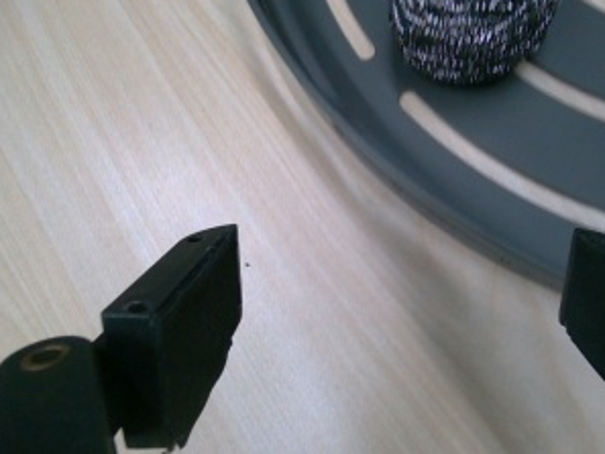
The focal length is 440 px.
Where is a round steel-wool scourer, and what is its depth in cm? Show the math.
Position in the image: (471, 19)
Edges: (394, 28), (546, 28)
Size in pixels = 546 - 394 = 152 px
True size ≈ 5.3 cm
Distance = focal length · true size / size in pixels = 440 · 5.3 / 152 = 15.3 cm
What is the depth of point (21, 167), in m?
0.20
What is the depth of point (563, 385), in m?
0.16
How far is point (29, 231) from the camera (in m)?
0.19
